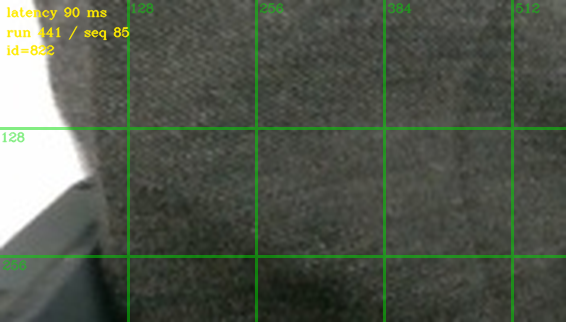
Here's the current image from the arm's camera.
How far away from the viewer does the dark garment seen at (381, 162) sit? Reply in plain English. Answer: Along the camera's viewing axis, the dark garment seen at (381, 162) is 3.0 inches out.
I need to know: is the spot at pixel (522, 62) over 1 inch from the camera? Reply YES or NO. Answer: YES
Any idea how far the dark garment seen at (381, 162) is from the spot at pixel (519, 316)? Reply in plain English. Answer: The segment joining the dark garment seen at (381, 162) and the spot at pixel (519, 316) has a length of 1.0 inches.
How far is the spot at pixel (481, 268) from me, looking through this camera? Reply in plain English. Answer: The spot at pixel (481, 268) is at a depth of 3.1 inches.
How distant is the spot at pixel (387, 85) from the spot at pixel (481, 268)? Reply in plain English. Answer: The straight-line distance between the spot at pixel (481, 268) and the spot at pixel (387, 85) is 0.9 inches.
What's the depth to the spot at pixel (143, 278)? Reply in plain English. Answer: The spot at pixel (143, 278) sits 3.2 inches from the camera.
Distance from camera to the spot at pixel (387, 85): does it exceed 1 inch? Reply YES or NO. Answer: YES
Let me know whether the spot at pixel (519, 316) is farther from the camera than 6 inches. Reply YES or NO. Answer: NO
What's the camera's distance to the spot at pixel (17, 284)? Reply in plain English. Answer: The camera sees the spot at pixel (17, 284) at a depth of 2.9 inches.
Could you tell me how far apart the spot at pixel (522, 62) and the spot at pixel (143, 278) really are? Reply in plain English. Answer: Taking depth into account, the spot at pixel (522, 62) and the spot at pixel (143, 278) are 1.9 inches apart.
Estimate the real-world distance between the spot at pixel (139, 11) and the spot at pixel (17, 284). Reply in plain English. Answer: Taking depth into account, the spot at pixel (139, 11) and the spot at pixel (17, 284) are 1.2 inches apart.
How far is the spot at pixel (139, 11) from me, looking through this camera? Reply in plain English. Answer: The spot at pixel (139, 11) has a depth from the camera of 2.9 inches.
